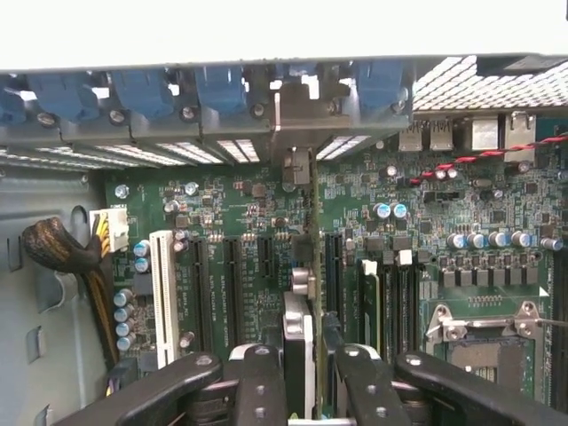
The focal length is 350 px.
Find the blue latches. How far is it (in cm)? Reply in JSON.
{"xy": [217, 89], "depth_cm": 8.8}
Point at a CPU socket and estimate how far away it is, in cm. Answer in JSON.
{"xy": [484, 341], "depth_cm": 21.9}
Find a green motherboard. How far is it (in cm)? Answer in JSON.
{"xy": [240, 223], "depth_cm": 21.3}
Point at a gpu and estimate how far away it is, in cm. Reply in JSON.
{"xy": [301, 341], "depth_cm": 13.8}
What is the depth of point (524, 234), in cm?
21.1
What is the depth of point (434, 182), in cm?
21.1
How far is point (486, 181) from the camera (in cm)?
21.2
